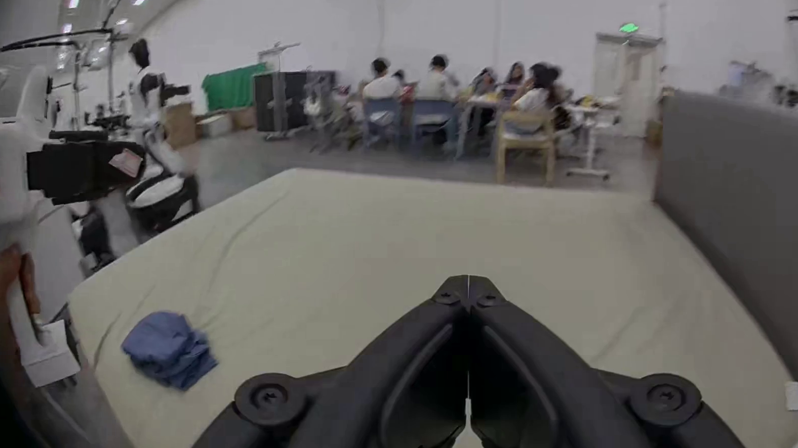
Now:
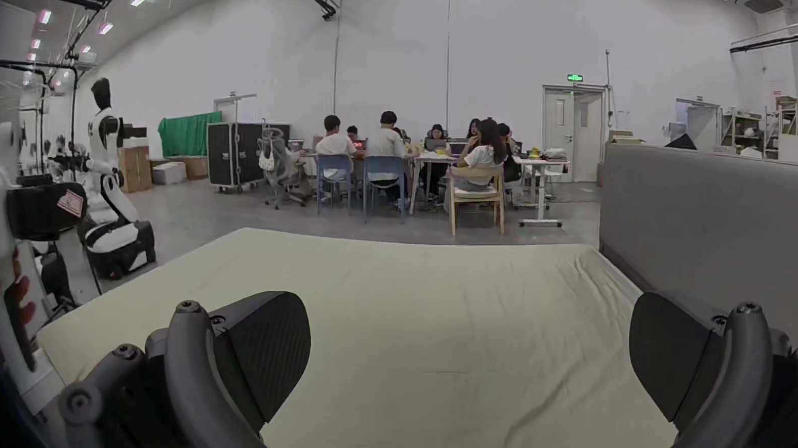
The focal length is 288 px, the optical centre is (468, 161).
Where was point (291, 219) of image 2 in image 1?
[338, 163]
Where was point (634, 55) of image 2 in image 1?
[690, 11]
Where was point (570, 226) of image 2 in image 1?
[618, 179]
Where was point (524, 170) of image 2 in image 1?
[573, 119]
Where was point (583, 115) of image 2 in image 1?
[635, 68]
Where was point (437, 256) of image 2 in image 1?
[489, 194]
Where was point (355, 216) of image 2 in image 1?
[401, 159]
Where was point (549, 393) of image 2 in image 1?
[605, 340]
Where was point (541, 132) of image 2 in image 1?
[591, 83]
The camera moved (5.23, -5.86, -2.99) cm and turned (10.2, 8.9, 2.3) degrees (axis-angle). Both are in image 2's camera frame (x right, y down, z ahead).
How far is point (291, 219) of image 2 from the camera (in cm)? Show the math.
In image 1: (338, 163)
Lens distortion: too large to triangulate
Depth by eye ≈ 317.0 cm
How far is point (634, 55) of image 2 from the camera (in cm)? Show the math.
In image 1: (690, 11)
Lens distortion: too large to triangulate
Depth by eye ≈ 600.1 cm
